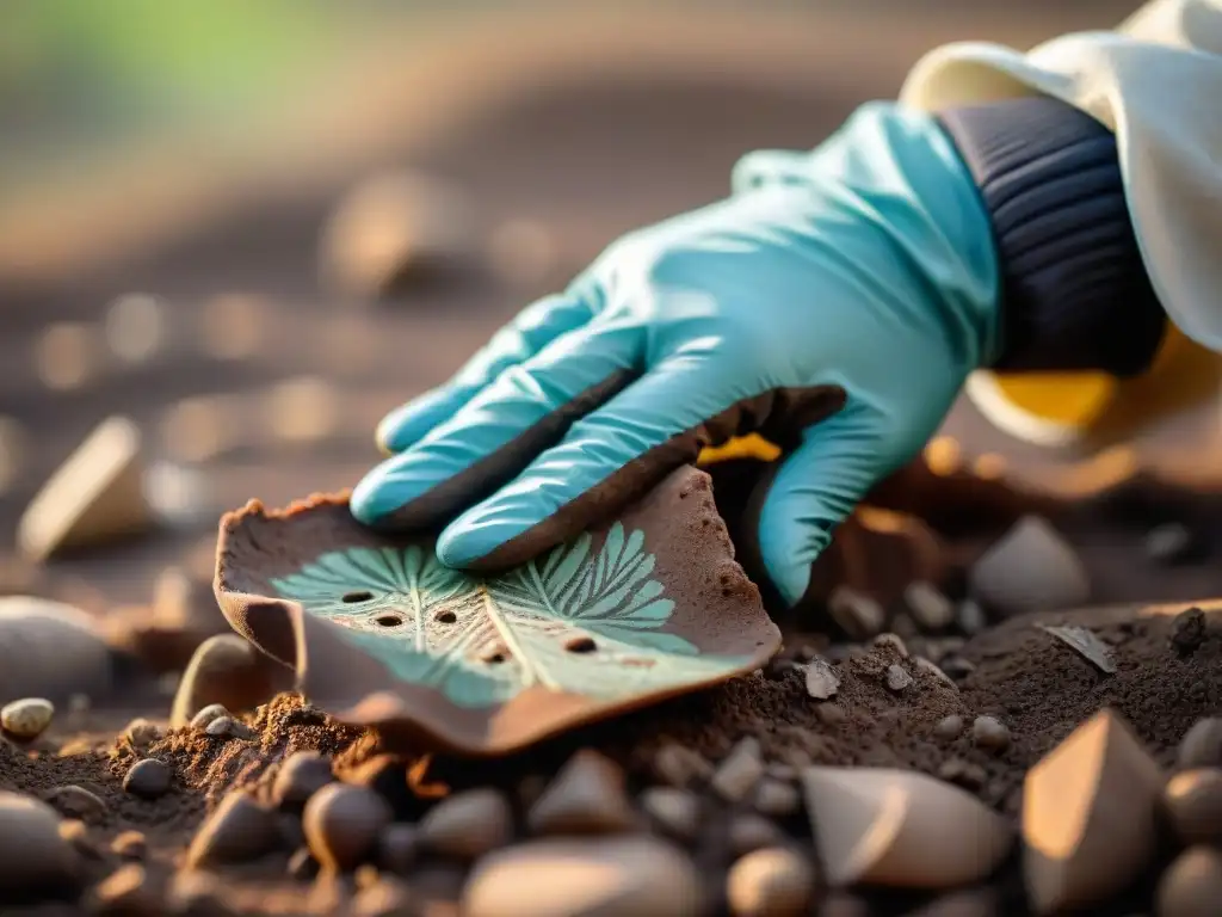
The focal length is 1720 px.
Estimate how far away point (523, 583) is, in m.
0.419
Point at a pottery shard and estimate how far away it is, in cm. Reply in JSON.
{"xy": [902, 828], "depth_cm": 35.2}
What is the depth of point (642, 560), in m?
0.415
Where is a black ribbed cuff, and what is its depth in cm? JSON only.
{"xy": [1059, 239], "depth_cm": 48.8}
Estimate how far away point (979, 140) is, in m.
0.502
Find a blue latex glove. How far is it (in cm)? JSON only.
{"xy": [718, 357], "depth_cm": 44.7}
